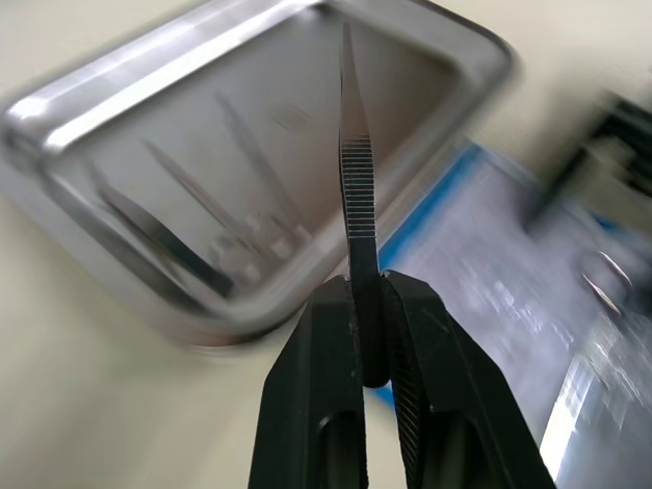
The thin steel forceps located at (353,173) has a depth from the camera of 100 millimeters.
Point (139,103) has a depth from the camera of 279 millimeters.
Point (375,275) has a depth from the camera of 94 millimeters.
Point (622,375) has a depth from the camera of 191 millimeters.
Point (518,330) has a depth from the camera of 203 millimeters.
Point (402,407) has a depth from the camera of 72 millimeters.
